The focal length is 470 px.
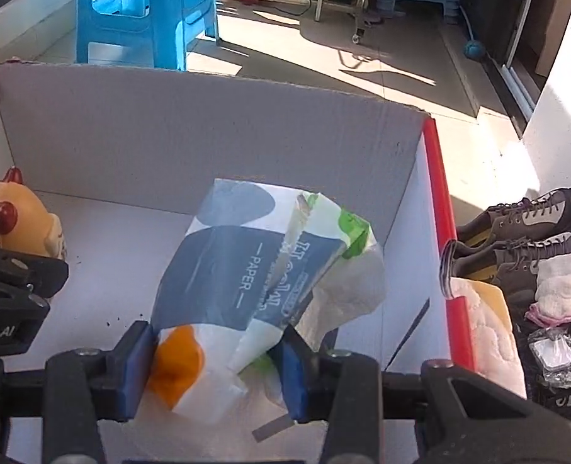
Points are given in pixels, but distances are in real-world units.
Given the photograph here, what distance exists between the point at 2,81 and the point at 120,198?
4.61 inches

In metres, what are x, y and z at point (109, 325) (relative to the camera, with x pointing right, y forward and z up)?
(-0.100, 0.254, -0.055)

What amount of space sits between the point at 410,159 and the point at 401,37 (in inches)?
61.75

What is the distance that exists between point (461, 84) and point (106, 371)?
1552 mm

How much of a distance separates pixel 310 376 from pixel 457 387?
0.106 feet

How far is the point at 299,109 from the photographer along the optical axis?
253mm

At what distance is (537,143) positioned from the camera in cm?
91.9

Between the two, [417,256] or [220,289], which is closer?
[220,289]

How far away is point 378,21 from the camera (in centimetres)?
167.2

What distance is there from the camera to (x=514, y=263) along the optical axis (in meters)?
0.684

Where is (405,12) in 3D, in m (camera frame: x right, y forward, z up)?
(0.530, 1.787, 0.912)

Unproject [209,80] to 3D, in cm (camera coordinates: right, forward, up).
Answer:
(-4.1, 24.7, 8.4)

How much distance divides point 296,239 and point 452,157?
1068 millimetres

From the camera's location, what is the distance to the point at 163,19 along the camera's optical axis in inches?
43.19

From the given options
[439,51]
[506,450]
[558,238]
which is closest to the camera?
[506,450]

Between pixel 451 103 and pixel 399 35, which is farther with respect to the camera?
pixel 399 35

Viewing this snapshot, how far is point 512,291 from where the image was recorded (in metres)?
0.668

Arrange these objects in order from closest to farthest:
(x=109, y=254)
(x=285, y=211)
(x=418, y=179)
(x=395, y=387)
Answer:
(x=395, y=387) → (x=285, y=211) → (x=418, y=179) → (x=109, y=254)

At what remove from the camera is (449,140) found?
117.2 cm

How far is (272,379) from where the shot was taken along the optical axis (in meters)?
0.127

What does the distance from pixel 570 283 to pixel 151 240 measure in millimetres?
565

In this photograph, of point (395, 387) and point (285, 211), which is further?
point (285, 211)

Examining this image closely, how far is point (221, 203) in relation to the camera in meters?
0.167
